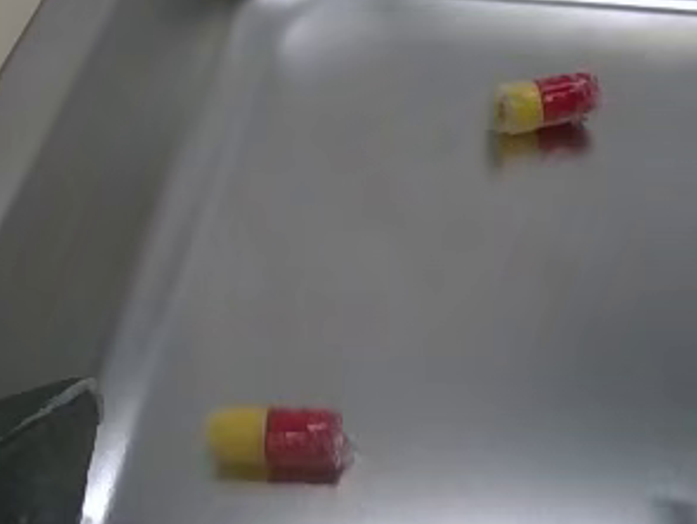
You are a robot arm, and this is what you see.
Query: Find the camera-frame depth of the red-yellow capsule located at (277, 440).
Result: approx. 0.121 meters
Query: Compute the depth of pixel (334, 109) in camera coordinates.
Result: approx. 0.170 meters
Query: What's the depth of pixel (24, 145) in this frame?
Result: approx. 0.136 meters
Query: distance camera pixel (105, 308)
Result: approx. 0.141 meters
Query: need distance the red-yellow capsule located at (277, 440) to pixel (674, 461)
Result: approx. 0.052 meters
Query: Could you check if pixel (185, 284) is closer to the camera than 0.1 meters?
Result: no
